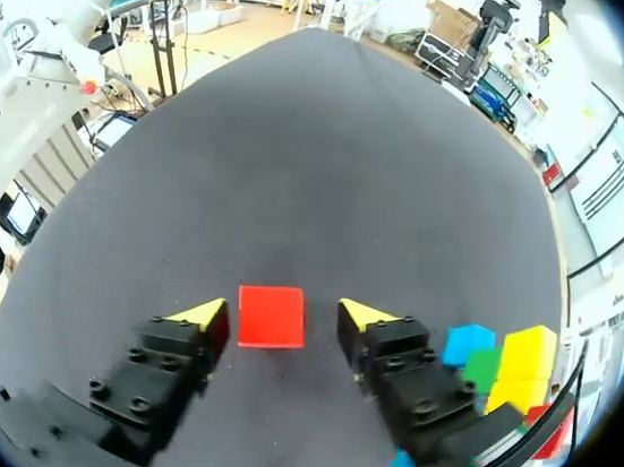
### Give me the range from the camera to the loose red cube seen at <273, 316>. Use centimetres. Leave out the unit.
10.6

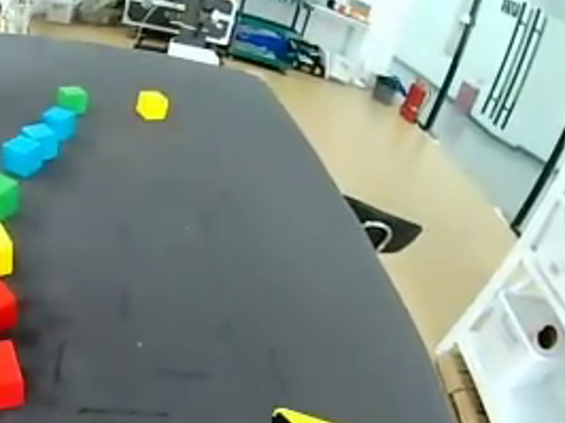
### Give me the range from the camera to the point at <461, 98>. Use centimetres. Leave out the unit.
452.5

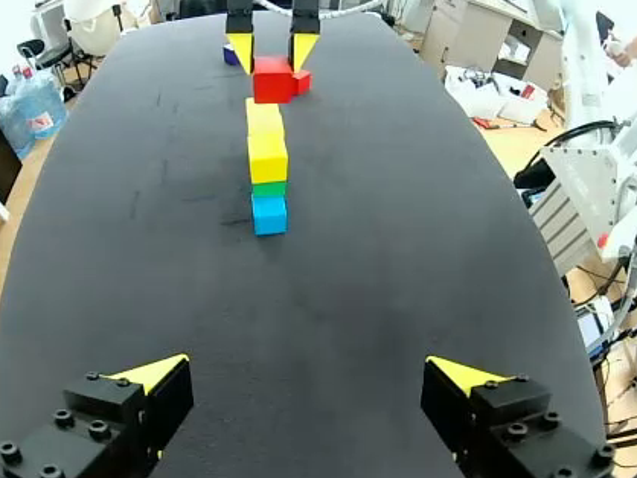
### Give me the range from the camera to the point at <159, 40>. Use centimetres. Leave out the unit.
56.5

